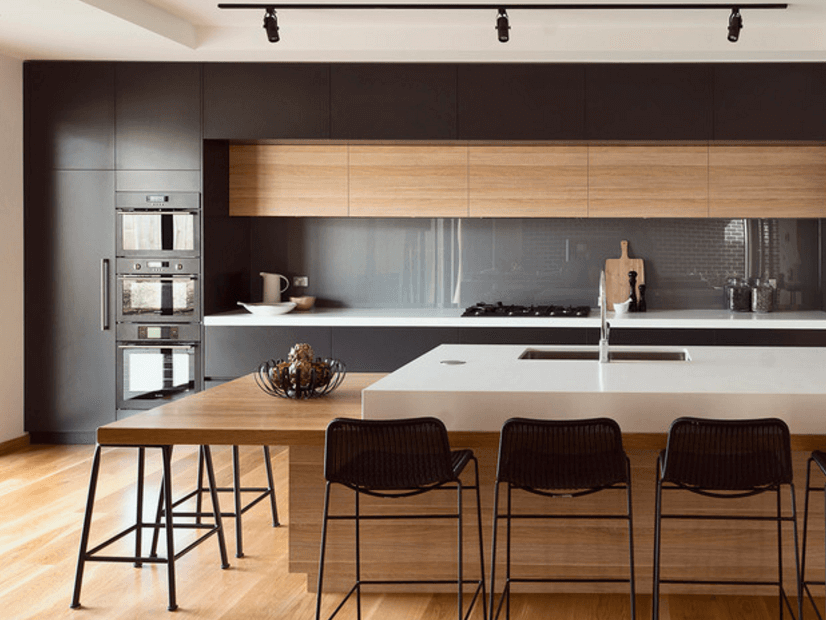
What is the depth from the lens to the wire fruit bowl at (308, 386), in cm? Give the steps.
Opposite edges: (254, 377), (345, 373)
Physical size across the line of sight ≈ 37.6 cm
Size in pixels = √((345 - 254)² + (377 - 373)²) = 91 px
Focal length ≈ 840 px
Distance from the camera = focal length × physical size / size in pixels = 840 × 37.6 / 91 = 347.1 cm
